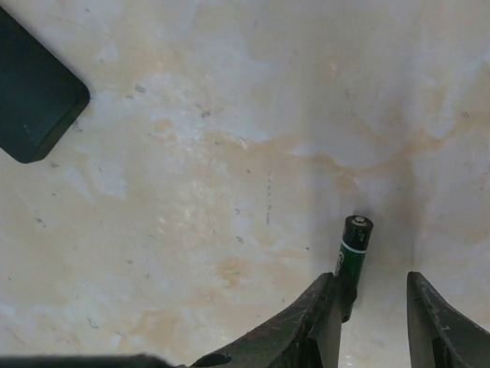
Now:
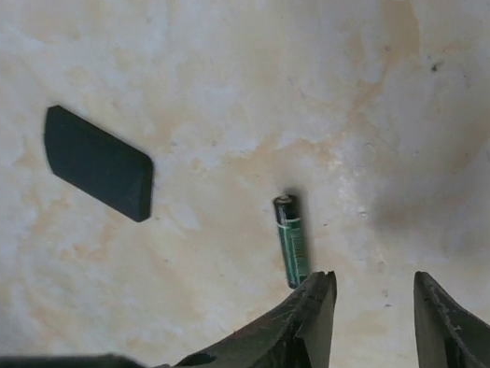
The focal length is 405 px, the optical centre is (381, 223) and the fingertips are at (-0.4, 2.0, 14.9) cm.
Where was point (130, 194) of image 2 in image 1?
[32, 125]
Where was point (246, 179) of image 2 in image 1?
[230, 169]
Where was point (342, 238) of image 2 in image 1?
[320, 266]
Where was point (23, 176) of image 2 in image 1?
out of view
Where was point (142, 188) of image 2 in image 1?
[58, 123]
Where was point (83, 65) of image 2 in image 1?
out of view
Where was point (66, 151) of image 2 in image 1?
out of view
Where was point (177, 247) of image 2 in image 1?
[70, 211]
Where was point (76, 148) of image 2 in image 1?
out of view
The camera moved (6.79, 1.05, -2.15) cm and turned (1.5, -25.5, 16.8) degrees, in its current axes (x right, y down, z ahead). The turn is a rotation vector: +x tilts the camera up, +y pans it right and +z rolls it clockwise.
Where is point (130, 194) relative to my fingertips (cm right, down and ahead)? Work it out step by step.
Same point in image 1: (32, 125)
Lens distortion: small
Without the rotation = (32, 125) rotated by (-1.5, 25.5, -16.8) degrees = (261, 215)
Parallax in x = 261 - 130 = 131 px
Pixels from centre = 261 - 381 = -120 px
Depth = (focal length * move right - pixels from centre * move ahead) / parallax = (405 * 6.79 - (-120) * (-2.15)) / 131 = (2749.95 - 258) / 131 = 2491.95 / 131 = 19.0 cm
Right of the camera = (x - centre x) * depth / focal length = (130 - 381) * 19.0 / 405 = -11.8 cm
Down from the camera = (y - centre y) * depth / focal length = (194 - 223) * 19.0 / 405 = -1.4 cm
From the fingertips = (right, down, depth) - fingertips = (-11.8, -1.4, 19.0) - (-0.4, 2.0, 14.9) = (-11.4, -3.4, 4.1) cm
Between the fingers? no
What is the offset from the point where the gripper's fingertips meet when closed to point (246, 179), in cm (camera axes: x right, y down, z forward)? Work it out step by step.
Same point in image 1: (230, 169)
Lens distortion: small
Without the rotation = (230, 169) rotated by (-1.5, 25.5, -16.8) degrees = (408, 200)
Parallax in x = 408 - 246 = 162 px
Pixels from centre = 408 - 381 = 27 px
Depth = (focal length * move right - pixels from centre * move ahead) / parallax = (405 * 6.79 - 27 * (-2.15)) / 162 = (2749.95 - (-58.05)) / 162 = 2808 / 162 = 17.3 cm
Right of the camera = (x - centre x) * depth / focal length = (246 - 381) * 17.3 / 405 = -5.8 cm
Down from the camera = (y - centre y) * depth / focal length = (179 - 223) * 17.3 / 405 = -1.9 cm
From the fingertips = (right, down, depth) - fingertips = (-5.8, -1.9, 17.3) - (-0.4, 2.0, 14.9) = (-5.4, -3.9, 2.4) cm
Between the fingers? no
